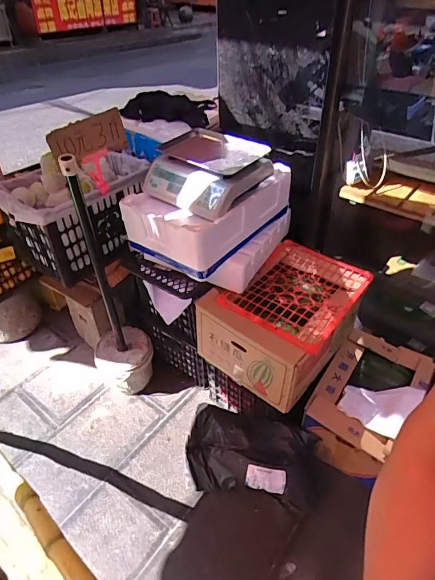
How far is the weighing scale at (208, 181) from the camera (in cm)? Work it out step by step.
Edges: (160, 148), (254, 188)
True size: about 34.3 cm
Apparent size = sqrt((254 - 160)^2 + (188 - 148)^2) = 102 px
Focal length: about 400 px
Depth = focal length * true size / apparent size = 400 * 34.3 / 102 = 134.5 cm
